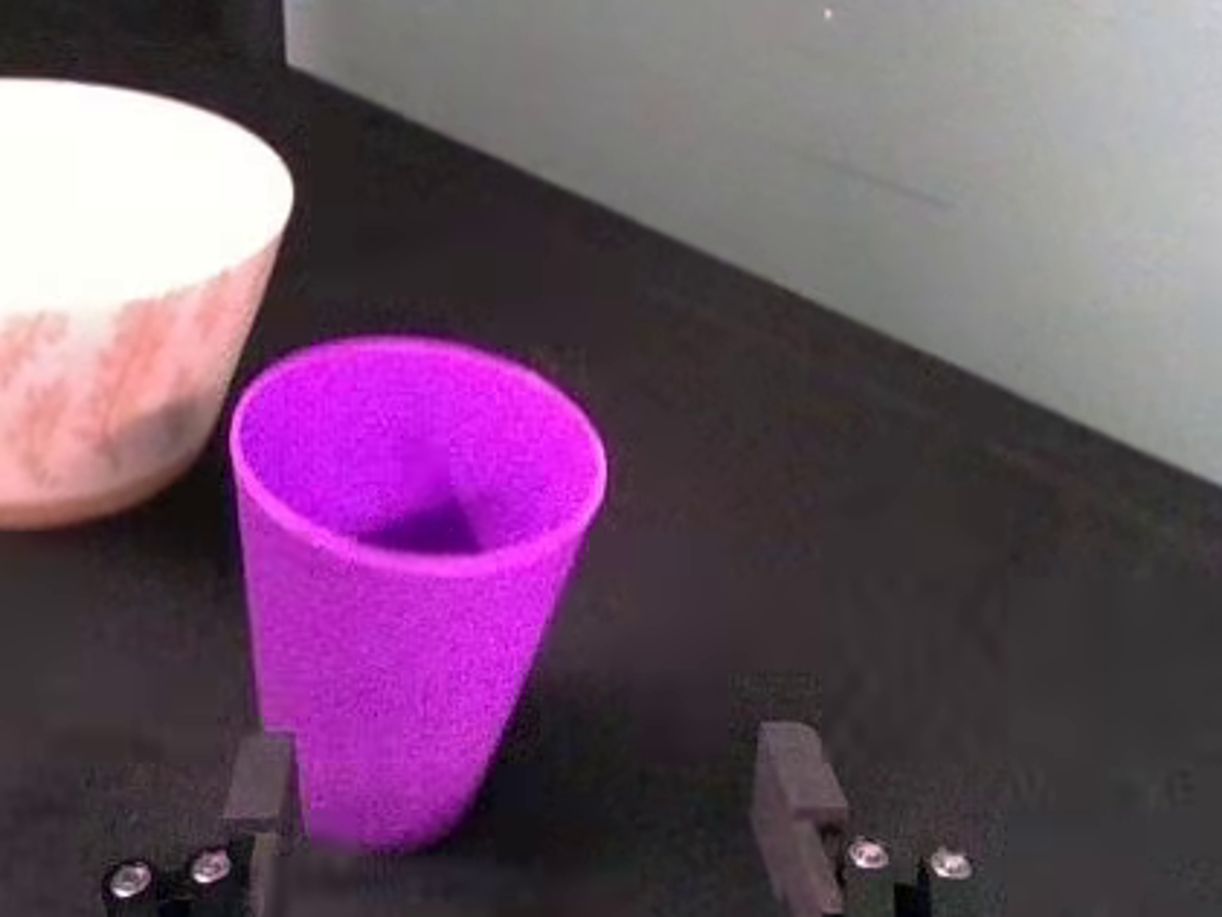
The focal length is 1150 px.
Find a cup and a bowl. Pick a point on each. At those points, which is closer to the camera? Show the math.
Cup: at (407, 578), depth ~ 17.3 cm
Bowl: at (1, 303), depth ~ 22.9 cm
Comparison: 17.3 < 22.9
Closer to the camera: cup
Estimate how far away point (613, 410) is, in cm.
37.5
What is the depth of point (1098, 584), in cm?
32.7
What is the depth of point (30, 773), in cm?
22.7
